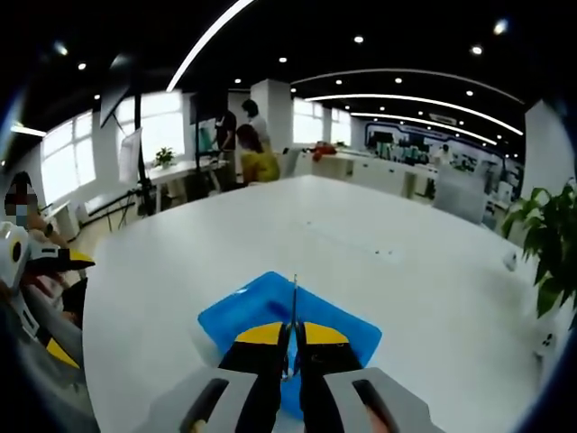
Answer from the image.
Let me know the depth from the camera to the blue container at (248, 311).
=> 0.24 meters
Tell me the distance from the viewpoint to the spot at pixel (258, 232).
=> 0.47 meters
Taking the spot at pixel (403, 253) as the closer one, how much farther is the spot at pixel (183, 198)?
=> 2.14 meters
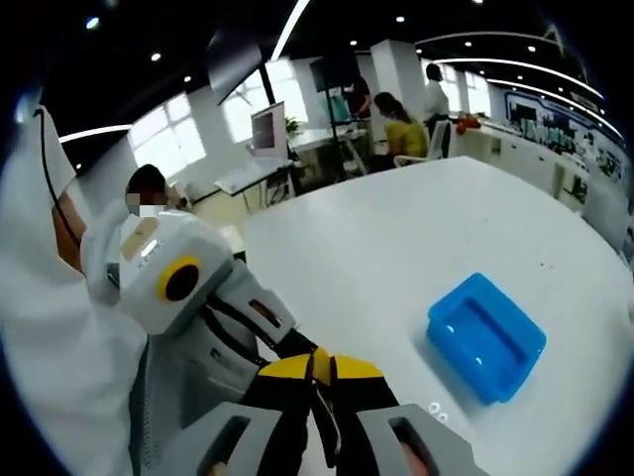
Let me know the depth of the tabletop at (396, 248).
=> 0.42 meters
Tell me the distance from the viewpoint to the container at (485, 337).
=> 0.22 meters
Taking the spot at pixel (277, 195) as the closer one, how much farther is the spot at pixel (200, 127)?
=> 0.96 meters
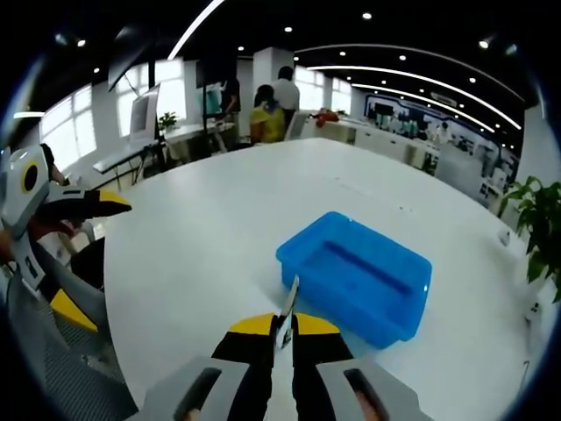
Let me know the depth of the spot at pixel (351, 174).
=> 0.55 meters
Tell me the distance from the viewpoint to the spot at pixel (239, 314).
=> 0.19 meters
